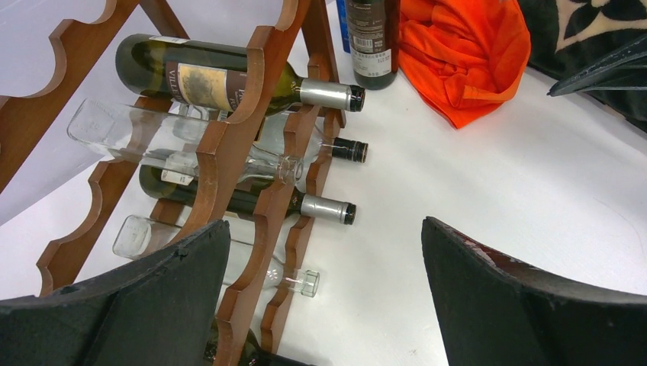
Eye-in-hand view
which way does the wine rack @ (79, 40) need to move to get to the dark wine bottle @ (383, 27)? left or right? right
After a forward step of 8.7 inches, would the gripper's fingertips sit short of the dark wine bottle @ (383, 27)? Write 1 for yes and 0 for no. 1
